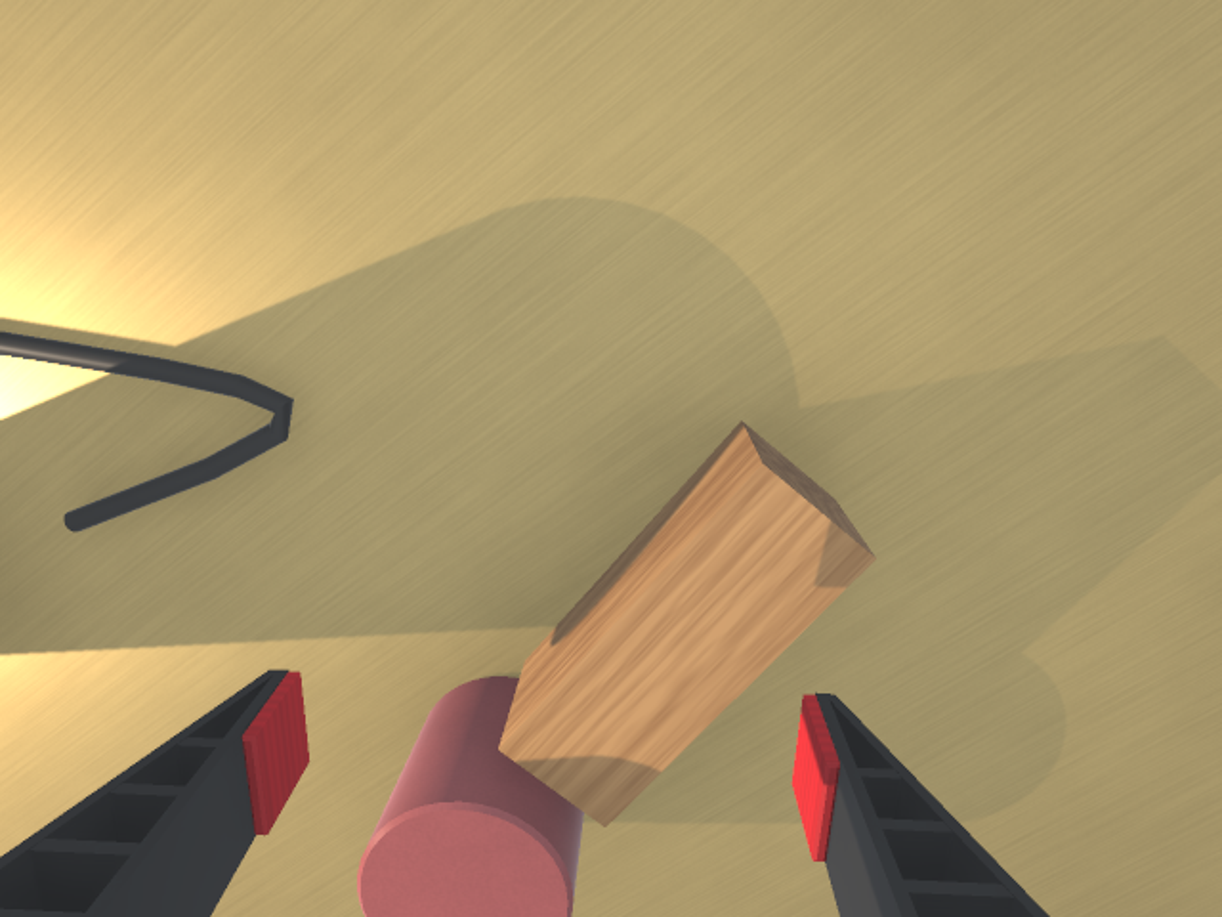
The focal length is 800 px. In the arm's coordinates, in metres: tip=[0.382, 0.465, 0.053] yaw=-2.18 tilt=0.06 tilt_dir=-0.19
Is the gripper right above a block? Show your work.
Block: at (680, 625)
Going straight down, the gripper lands at: (586, 553)
Error right in the image ≈ 0.022 m
Error up in the image ≈ 0.000 m
Image right, in the arm's axes = (cos(yaw), sin(yaw)) = (cos(-2.18), sin(-2.18)) = (-0.572, -0.820)
Image up, in the arm's axes = (-sin(yaw), cos(yaw)) = (0.820, -0.572)
Move = error right * image right + error up * image up = 0.022 * (-0.572, -0.820) + 0.000 * (0.820, -0.572) = (-0.013, -0.018) m
New position = tip + move = (0.382, 0.465) + (-0.013, -0.018) = (0.369, 0.447) m
Length of the move = sqrt((-0.013)^2 + (-0.018)^2) = 0.022 m
Lined up (within 0.02 m)? 0.022 >= 0.02, so no
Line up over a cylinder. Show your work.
Cylinder: at (470, 824)
Going straight down, the gripper lands at: (586, 553)
Error right in the image ≈ -0.019 m
Error up in the image ≈ -0.039 m
Image right, in the arm's axes = (cos(yaw), sin(yaw)) = (cos(-2.18), sin(-2.18)) = (-0.572, -0.820)
Image up, in the arm's axes = (-sin(yaw), cos(yaw)) = (0.820, -0.572)
Move = error right * image right + error up * image up = -0.019 * (-0.572, -0.820) + (-0.039) * (0.820, -0.572) = (-0.021, 0.038) m
New position = tip + move = (0.382, 0.465) + (-0.021, 0.038) = (0.361, 0.503) m
Length of the move = sqrt((-0.021)^2 + 0.038^2) = 0.043 m
Already lined up (within 0.02 m)? 0.043 >= 0.02, so no
